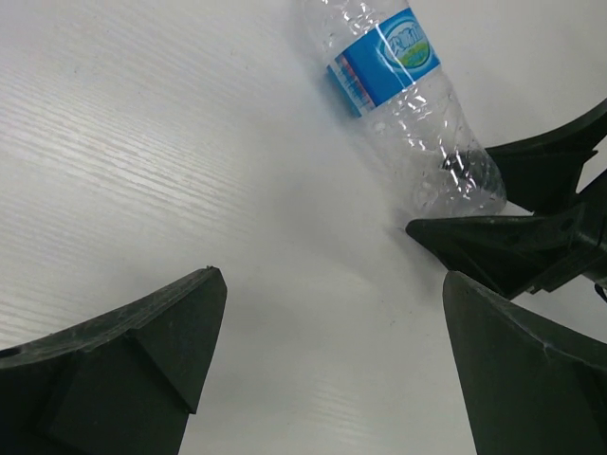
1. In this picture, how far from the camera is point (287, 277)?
0.276 metres
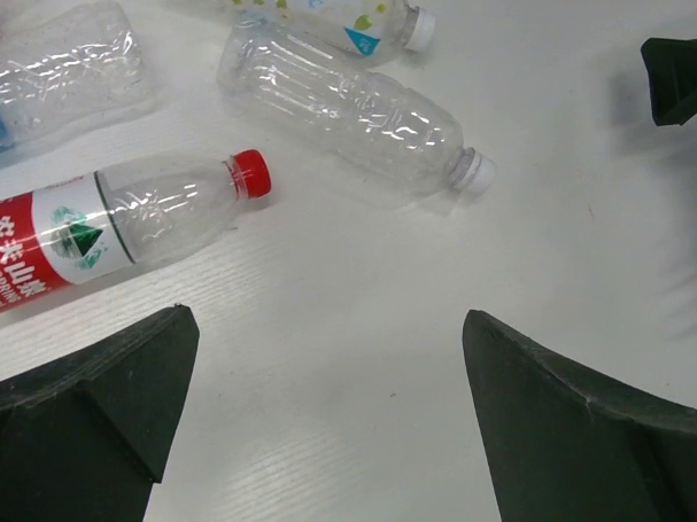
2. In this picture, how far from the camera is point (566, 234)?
0.429 metres
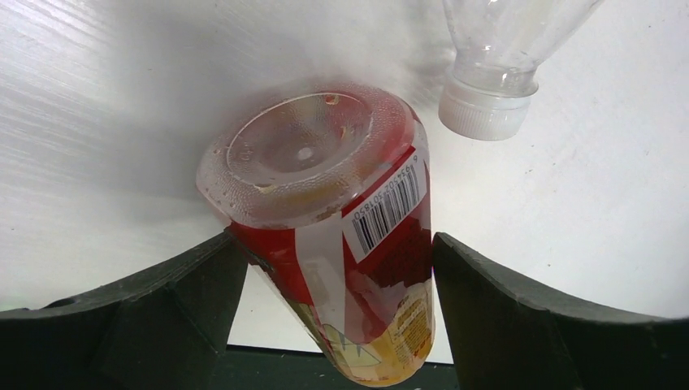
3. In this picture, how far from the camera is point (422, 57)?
0.148 metres
